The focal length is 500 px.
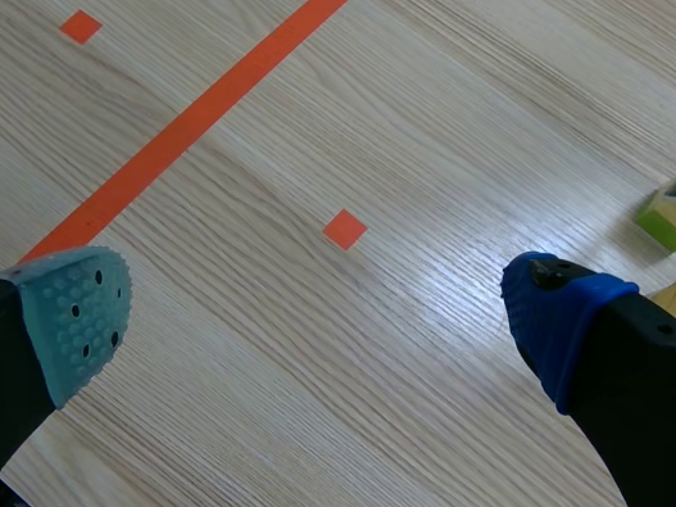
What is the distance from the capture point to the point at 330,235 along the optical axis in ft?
1.013

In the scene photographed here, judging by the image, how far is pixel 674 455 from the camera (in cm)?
6.8

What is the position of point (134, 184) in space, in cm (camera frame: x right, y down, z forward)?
(-12.2, -4.2, 30.6)

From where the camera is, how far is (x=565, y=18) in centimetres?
38.7

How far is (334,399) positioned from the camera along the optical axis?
10.94 inches

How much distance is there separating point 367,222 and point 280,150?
0.073 meters

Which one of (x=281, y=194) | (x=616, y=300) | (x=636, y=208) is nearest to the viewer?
(x=616, y=300)

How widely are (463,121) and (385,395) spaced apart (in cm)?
19.4

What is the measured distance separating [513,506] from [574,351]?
0.223 metres

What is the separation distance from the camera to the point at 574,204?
1.095 feet

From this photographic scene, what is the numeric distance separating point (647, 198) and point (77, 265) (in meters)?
0.364

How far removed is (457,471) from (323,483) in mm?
74

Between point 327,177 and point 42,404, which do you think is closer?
point 42,404

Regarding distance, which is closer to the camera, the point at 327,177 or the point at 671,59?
the point at 327,177

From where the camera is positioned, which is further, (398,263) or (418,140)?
(418,140)

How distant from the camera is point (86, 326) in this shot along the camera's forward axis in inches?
4.00

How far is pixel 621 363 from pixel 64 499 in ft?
0.883

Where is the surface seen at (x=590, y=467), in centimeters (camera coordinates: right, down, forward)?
(14.6, 12.4, 28.0)

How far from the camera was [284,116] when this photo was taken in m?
0.332

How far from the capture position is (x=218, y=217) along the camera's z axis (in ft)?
1.000

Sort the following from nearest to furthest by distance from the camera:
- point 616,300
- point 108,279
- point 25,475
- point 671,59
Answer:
point 616,300 < point 108,279 < point 25,475 < point 671,59

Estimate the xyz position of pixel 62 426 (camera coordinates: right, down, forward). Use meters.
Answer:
(-0.141, 0.088, 0.260)

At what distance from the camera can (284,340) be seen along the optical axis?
285 millimetres
